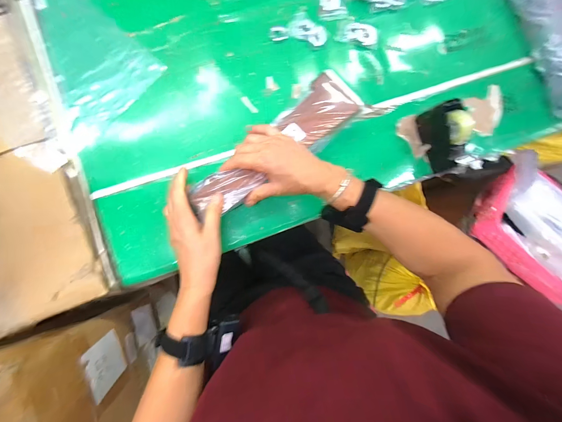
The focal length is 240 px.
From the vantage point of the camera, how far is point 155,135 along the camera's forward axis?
0.406m

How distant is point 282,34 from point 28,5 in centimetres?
41.5

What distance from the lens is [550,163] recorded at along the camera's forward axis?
0.815m

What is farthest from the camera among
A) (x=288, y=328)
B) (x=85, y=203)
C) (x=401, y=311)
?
(x=401, y=311)

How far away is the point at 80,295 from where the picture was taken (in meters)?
0.368

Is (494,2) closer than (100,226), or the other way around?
(100,226)

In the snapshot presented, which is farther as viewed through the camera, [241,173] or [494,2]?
[494,2]

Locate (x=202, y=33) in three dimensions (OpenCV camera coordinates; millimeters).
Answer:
(-137, -311, 425)

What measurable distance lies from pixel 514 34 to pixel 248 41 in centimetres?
51.8

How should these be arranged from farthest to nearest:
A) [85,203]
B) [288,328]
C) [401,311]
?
[401,311] → [85,203] → [288,328]

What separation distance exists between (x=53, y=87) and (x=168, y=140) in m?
0.198

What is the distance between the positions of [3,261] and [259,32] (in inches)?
21.60

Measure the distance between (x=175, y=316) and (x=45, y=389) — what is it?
16.8 cm

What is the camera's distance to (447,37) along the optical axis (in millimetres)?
477

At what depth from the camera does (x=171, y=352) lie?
29.8cm

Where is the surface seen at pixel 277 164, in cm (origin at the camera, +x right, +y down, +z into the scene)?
(-0.4, -6.3, 33.4)

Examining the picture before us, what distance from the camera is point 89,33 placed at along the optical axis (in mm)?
403

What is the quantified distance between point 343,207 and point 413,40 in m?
0.389

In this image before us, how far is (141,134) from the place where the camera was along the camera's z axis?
1.321 ft

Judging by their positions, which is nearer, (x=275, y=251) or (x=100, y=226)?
(x=100, y=226)

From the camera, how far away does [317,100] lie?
0.397 meters

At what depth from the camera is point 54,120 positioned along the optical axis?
1.280 feet

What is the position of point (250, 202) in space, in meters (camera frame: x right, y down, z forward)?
(-0.047, -0.014, 0.381)
